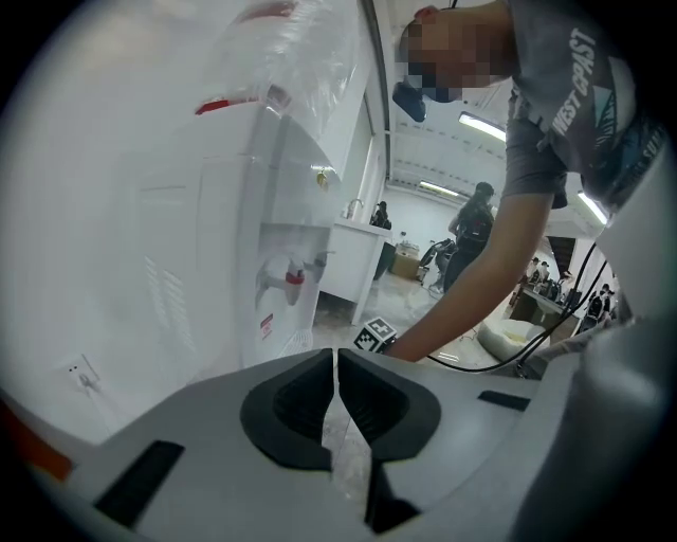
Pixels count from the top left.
Query: What distance separates pixel 318,338 from the camera, in m?
Result: 1.05 m
Query: Which one is closer to the lens, pixel 366,150 or the red tap at 294,281, in this image?
Result: the red tap at 294,281
Query: How far is the red tap at 294,281 to pixel 337,140, in m?
Result: 1.19 m
Query: Which object lies further away from the lens, pixel 361,175 or pixel 465,178?
Result: pixel 465,178
Query: Need to know if pixel 391,184 is further from the camera than pixel 337,140. Yes or no?
Result: yes
